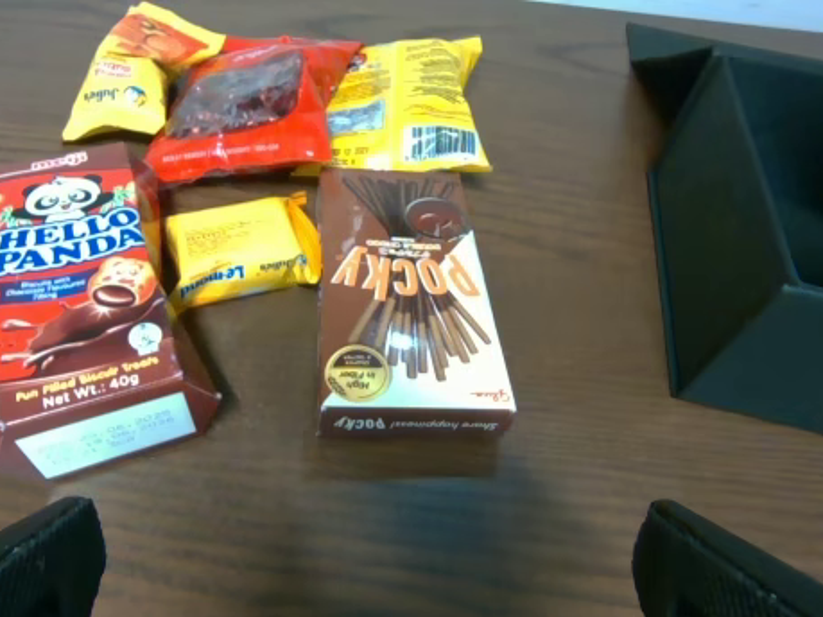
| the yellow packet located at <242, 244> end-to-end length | 6.6 cm |
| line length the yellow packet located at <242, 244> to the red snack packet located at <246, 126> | 8.1 cm |
